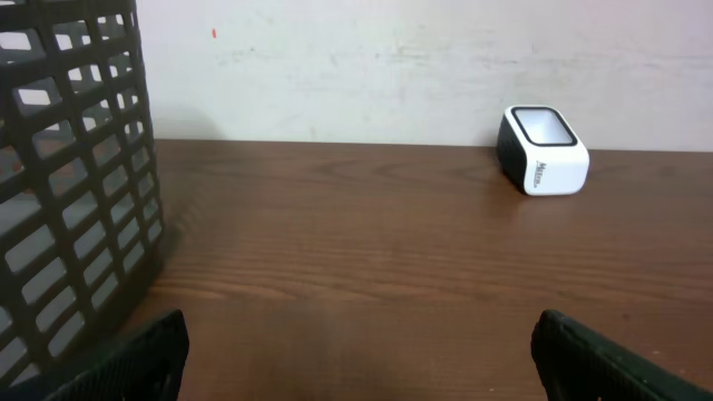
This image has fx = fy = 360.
<question>To grab the grey slatted basket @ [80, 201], do I steer left or right?</question>
<answer>left</answer>
<question>What's the forward offset of the grey slatted basket from the fingertips along the tool axis?</question>
<answer>124 mm</answer>
